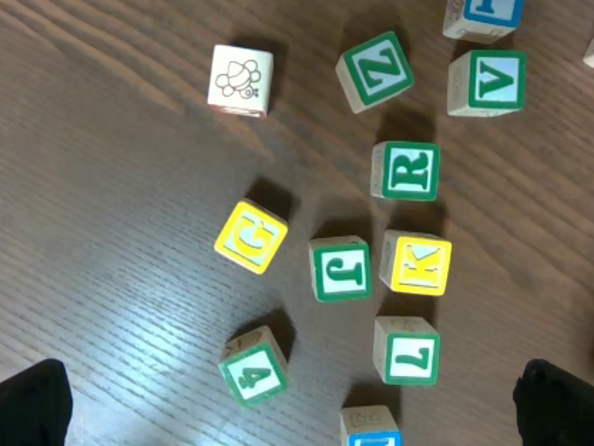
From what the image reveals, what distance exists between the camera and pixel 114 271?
10.76 inches

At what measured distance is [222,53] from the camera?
0.771 feet

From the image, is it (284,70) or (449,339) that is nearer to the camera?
(284,70)

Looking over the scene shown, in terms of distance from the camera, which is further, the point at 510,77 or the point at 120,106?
the point at 120,106

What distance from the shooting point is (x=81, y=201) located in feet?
0.88

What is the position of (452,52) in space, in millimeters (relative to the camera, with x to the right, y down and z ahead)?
(90, -99, 270)

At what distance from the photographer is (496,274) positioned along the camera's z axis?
11.19 inches

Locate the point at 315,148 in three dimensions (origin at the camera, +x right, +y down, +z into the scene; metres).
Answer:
(0.011, -0.043, 0.272)

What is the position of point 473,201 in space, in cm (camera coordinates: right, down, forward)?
(10.6, -1.3, 27.9)

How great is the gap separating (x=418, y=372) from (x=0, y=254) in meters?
0.25

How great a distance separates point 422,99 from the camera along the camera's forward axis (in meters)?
0.27

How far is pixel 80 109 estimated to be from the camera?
10.38 inches

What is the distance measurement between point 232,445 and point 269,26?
253 mm

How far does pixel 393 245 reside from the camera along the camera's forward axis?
253 millimetres

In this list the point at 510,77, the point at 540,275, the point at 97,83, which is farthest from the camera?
the point at 540,275

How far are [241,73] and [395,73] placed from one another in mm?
79

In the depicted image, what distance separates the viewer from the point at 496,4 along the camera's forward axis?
0.780ft

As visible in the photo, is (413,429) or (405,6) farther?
(413,429)

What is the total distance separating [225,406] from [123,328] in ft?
0.26

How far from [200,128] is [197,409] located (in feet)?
0.56

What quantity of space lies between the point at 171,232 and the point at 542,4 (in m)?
0.25

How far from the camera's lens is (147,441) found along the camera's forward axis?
283mm

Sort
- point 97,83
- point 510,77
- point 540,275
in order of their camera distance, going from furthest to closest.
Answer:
point 540,275
point 97,83
point 510,77
